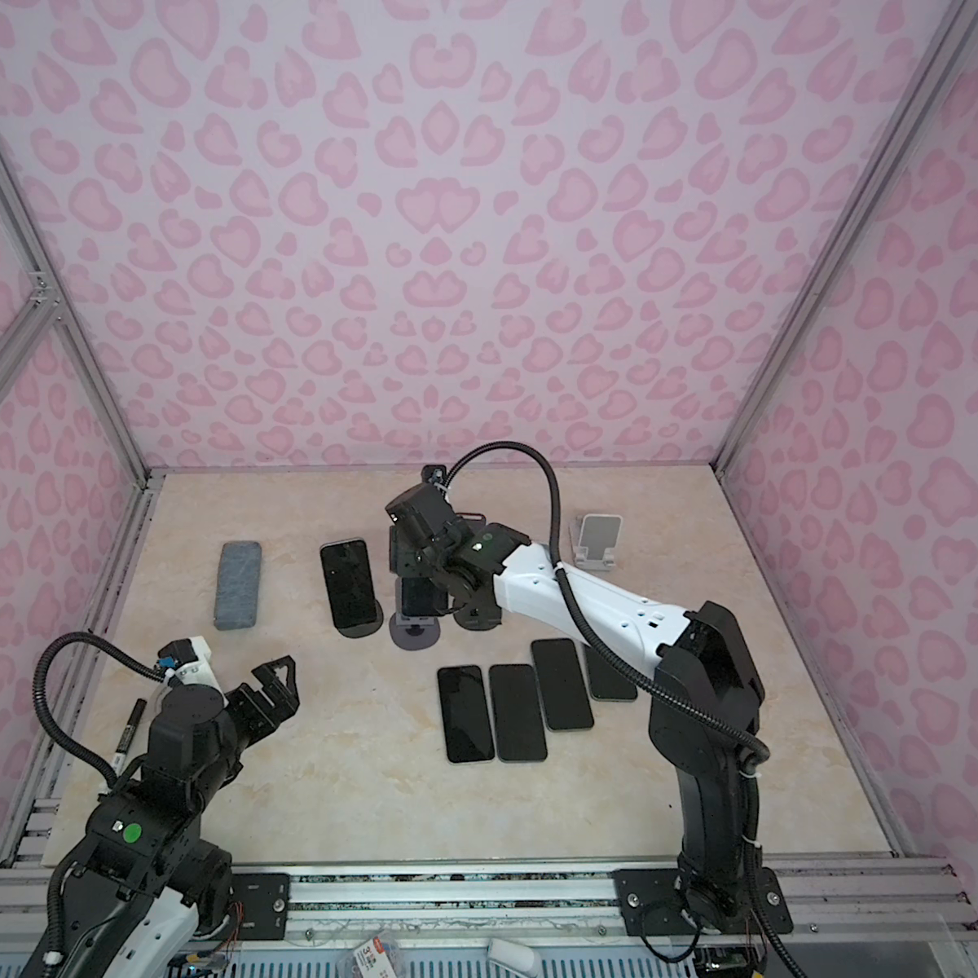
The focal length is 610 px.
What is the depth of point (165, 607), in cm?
102.3
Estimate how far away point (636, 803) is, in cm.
82.9
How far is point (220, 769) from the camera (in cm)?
61.8
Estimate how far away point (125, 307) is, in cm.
98.1
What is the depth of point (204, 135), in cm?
81.2
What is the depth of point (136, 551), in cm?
111.9
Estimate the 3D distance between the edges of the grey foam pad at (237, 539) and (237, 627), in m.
0.16
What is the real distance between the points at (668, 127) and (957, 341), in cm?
45.5
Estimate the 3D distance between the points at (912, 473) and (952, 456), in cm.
6.3
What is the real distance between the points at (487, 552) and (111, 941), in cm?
46.8
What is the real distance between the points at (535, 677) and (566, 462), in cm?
51.1
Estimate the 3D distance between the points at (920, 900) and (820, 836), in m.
0.12
